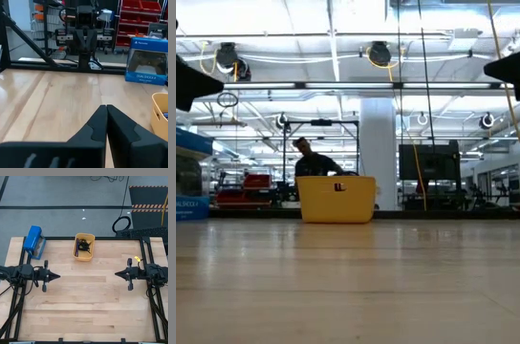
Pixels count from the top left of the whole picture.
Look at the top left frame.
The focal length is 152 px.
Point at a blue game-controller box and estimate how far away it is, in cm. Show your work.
Location: (149, 59)
Edge pixels: (148, 83), (153, 39)
Size in the image = sqrt((153 - 148)**2 + (83 - 39)**2) = 44 px
True size ~ 18.5 cm
Depth = focal length * true size / size in the image = 152 * 18.5 / 44 = 63.9 cm
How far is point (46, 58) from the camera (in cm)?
68.2
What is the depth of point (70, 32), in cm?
47.3
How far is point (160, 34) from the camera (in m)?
2.47
